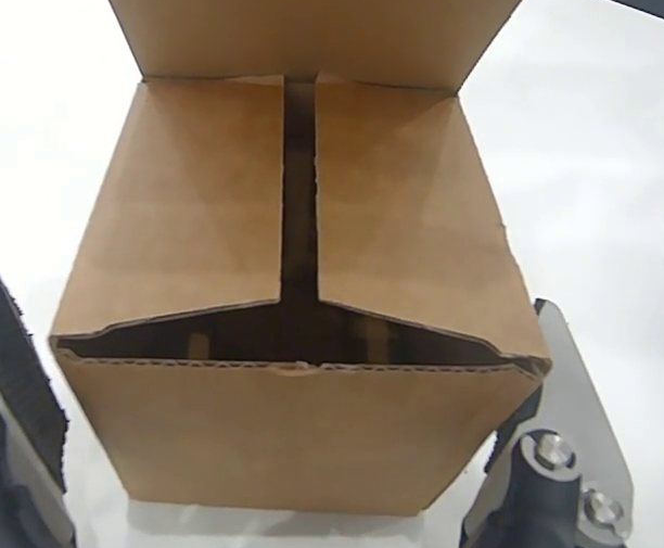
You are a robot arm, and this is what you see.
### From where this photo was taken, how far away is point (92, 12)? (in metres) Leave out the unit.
0.322

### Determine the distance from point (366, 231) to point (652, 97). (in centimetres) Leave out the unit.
29.0

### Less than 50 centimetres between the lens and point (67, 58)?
Yes

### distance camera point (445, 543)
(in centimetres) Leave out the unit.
14.4

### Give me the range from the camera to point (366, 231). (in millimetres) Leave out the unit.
95

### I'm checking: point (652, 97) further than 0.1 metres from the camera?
Yes

